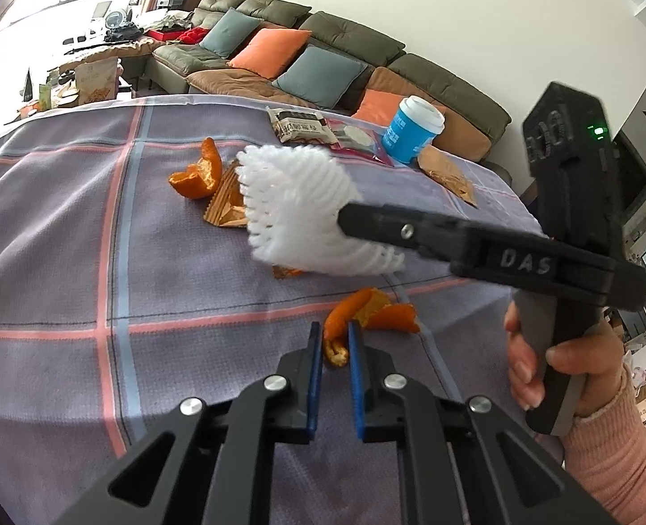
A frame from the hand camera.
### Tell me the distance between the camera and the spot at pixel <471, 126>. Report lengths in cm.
103.8 cm.

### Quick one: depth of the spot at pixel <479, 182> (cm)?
40.2 cm.

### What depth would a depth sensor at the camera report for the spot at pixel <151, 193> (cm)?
14.5 cm.

